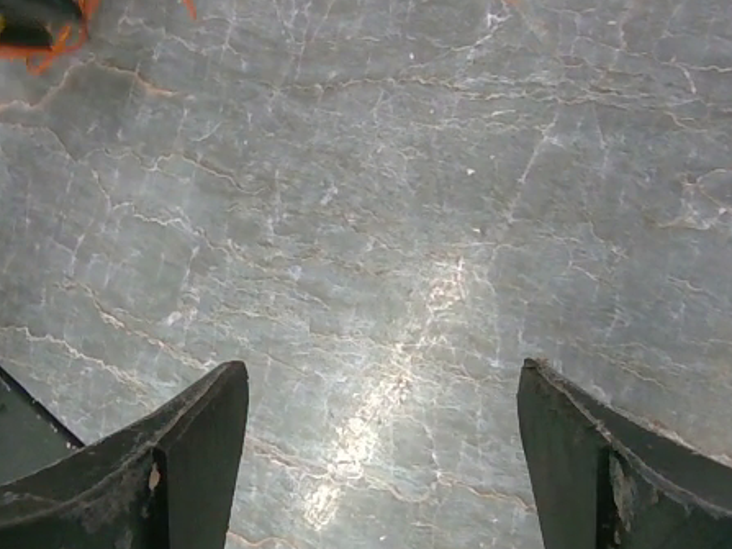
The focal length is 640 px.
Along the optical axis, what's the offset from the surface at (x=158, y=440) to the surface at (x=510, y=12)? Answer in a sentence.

The surface at (x=510, y=12) sits deeper in the scene than the surface at (x=158, y=440), by 18.1 centimetres.

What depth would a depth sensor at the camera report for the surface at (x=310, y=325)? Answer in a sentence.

In this image, the depth of the surface at (x=310, y=325) is roughly 29.7 centimetres.

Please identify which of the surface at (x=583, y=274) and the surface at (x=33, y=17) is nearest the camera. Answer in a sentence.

Of the surface at (x=583, y=274) and the surface at (x=33, y=17), the shallower in depth is the surface at (x=583, y=274).

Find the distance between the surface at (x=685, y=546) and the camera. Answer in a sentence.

The depth of the surface at (x=685, y=546) is 6.5 centimetres.

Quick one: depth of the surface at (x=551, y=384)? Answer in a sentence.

Measured from the camera, the surface at (x=551, y=384) is 12.5 centimetres away.

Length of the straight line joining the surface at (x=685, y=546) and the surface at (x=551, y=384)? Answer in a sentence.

Taking depth into account, the surface at (x=685, y=546) and the surface at (x=551, y=384) are 6.0 centimetres apart.

